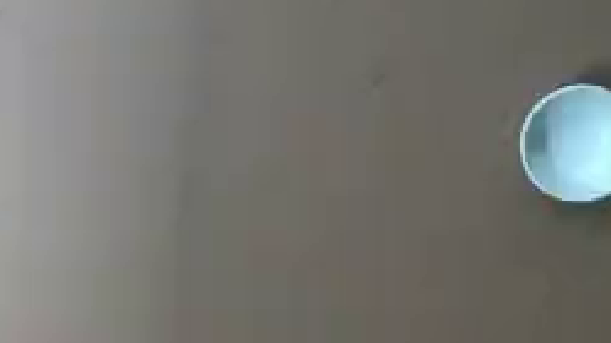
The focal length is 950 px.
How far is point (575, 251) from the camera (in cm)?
55.2
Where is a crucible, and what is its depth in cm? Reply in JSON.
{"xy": [580, 145], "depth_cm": 53.4}
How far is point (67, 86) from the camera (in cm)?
56.2
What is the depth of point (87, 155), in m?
0.567
